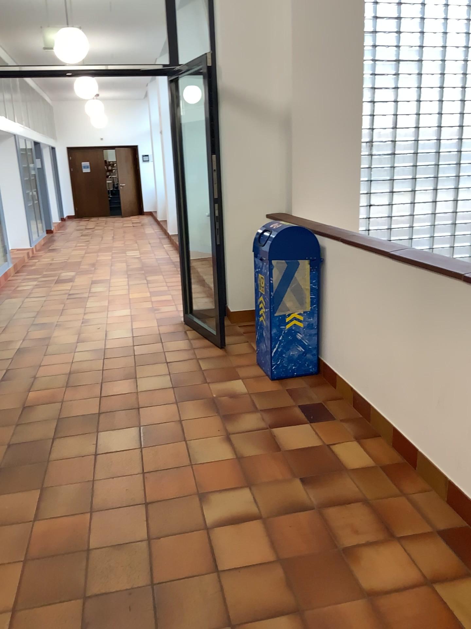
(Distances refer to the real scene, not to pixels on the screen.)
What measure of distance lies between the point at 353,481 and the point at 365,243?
1.30 meters

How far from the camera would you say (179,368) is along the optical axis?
13.2 feet

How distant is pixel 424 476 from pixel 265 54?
12.3 feet

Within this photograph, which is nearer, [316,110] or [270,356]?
[270,356]

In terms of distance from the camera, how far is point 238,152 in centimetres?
473

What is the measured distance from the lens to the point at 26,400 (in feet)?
11.7

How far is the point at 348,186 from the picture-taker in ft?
15.9

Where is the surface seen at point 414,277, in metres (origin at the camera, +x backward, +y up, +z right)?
(-2.46, 0.14, 0.85)

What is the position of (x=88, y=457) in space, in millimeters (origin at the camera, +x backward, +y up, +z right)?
(-2822, -808, -792)

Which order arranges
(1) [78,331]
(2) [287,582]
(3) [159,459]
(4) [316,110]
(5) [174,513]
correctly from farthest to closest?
(1) [78,331]
(4) [316,110]
(3) [159,459]
(5) [174,513]
(2) [287,582]

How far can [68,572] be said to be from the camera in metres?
2.03

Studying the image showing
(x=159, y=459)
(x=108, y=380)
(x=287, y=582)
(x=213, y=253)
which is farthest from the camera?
(x=213, y=253)

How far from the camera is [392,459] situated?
2662mm

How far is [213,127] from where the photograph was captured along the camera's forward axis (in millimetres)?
3951

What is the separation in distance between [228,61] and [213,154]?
109cm

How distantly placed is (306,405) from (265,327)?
24.8 inches

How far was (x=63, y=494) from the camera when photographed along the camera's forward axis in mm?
2508

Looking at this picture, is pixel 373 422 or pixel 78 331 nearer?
pixel 373 422

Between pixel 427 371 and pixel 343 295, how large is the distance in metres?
0.97

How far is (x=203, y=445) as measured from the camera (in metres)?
2.91

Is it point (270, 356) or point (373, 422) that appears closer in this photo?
point (373, 422)

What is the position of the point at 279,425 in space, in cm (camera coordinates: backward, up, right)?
(-309, -70, 27)

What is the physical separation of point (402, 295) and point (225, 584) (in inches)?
60.4
